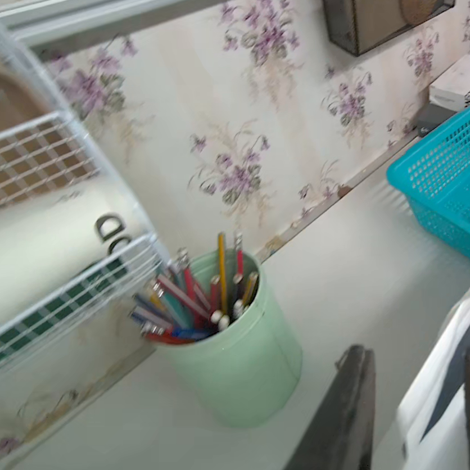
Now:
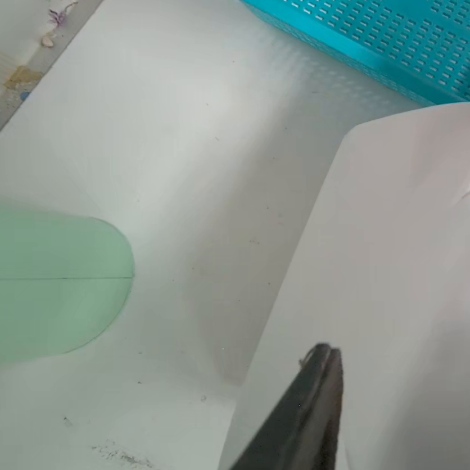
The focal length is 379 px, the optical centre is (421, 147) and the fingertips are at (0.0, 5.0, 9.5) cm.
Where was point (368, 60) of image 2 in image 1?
out of view
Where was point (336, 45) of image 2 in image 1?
[467, 229]
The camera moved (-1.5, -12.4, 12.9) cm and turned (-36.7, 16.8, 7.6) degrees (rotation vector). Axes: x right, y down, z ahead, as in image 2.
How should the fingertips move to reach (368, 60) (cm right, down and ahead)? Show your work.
In image 1: out of view, so can't triangulate
Depth ~ 29.6 cm
Right of the camera ~ -4.1 cm
Down from the camera ~ -6.3 cm
From the fingertips = (right, down, depth) - fingertips = (-4.1, -6.3, 29.6) - (0.0, 5.0, 9.5) = (-4.1, -11.3, 20.1) cm
Is that point where the fingertips would close? no
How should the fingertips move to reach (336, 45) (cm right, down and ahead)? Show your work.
In image 1: (467, 229)
Lens distortion: small, but non-square pixels can throw off triangulation
Depth ~ 29.6 cm
Right of the camera ~ -6.6 cm
Down from the camera ~ -7.5 cm
From the fingertips = (right, down, depth) - fingertips = (-6.6, -7.5, 29.6) - (0.0, 5.0, 9.5) = (-6.6, -12.5, 20.1) cm
Is that point where the fingertips would close? no
